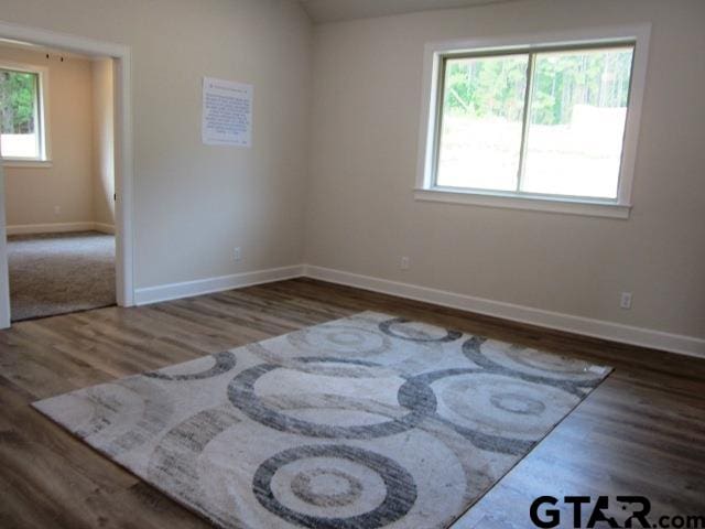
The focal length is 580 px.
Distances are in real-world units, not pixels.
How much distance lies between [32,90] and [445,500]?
8.29 meters

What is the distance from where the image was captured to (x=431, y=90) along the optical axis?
5320 millimetres

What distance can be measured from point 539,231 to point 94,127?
6.83 m

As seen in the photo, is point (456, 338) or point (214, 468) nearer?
point (214, 468)

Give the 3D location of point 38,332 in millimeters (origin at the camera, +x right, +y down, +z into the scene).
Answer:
(-2181, 470, 4031)

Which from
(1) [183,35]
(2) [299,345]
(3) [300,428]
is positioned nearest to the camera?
(3) [300,428]

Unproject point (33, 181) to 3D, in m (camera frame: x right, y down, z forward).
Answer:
(-4.50, -1.17, 8.20)

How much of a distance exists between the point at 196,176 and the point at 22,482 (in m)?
3.35

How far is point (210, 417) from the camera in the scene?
284 cm

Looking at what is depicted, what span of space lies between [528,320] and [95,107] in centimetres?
699

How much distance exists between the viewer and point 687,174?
13.8ft

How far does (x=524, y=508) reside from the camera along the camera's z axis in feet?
7.37

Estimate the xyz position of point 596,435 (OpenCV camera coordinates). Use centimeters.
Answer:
(122, 86, 291)

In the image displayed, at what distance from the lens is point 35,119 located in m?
8.21

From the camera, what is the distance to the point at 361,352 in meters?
3.96

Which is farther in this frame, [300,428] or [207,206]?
[207,206]

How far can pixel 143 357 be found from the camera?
3.63 metres

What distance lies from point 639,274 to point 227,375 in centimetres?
317

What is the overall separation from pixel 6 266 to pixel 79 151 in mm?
5145

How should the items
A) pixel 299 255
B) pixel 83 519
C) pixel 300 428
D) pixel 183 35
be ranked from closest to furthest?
pixel 83 519 → pixel 300 428 → pixel 183 35 → pixel 299 255

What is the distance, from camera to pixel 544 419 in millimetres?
3066

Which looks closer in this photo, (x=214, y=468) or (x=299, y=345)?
(x=214, y=468)

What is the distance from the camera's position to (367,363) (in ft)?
12.3
